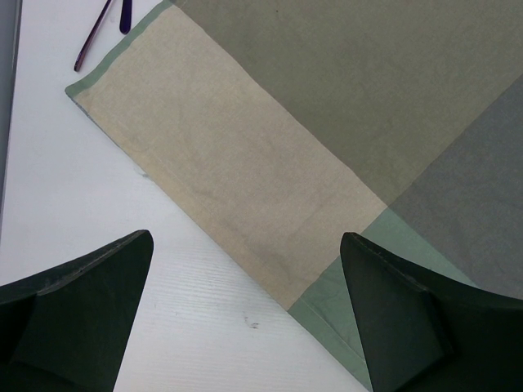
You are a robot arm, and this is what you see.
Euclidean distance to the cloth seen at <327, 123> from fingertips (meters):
0.23
